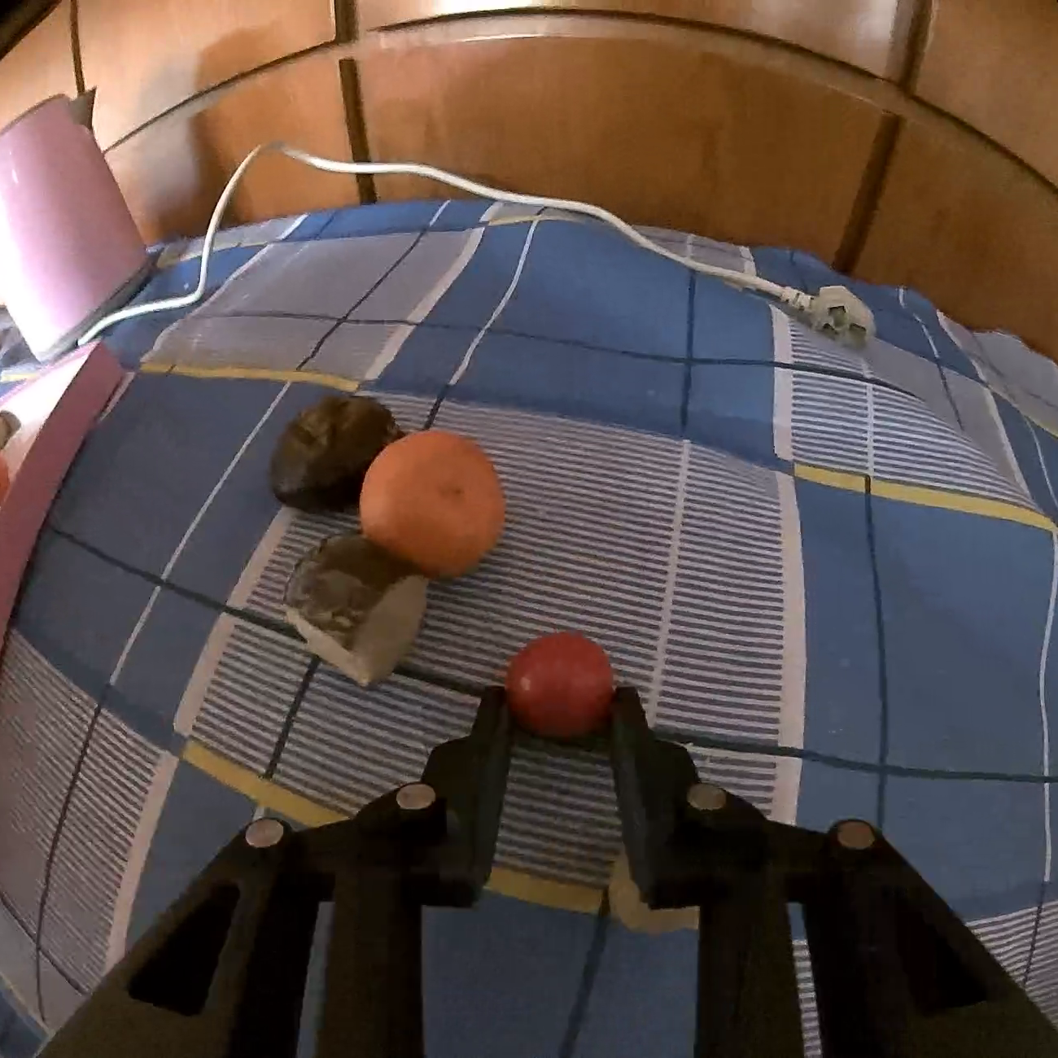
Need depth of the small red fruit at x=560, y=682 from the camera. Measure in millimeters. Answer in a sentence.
The depth of the small red fruit at x=560, y=682 is 109 mm.
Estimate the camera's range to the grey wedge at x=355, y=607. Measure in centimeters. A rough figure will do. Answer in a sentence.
The grey wedge at x=355, y=607 sits 11 cm from the camera.
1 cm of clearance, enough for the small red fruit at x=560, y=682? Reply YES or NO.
NO
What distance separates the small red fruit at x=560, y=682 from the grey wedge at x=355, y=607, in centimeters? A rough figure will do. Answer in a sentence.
A straight line from the small red fruit at x=560, y=682 to the grey wedge at x=355, y=607 would be 5 cm long.
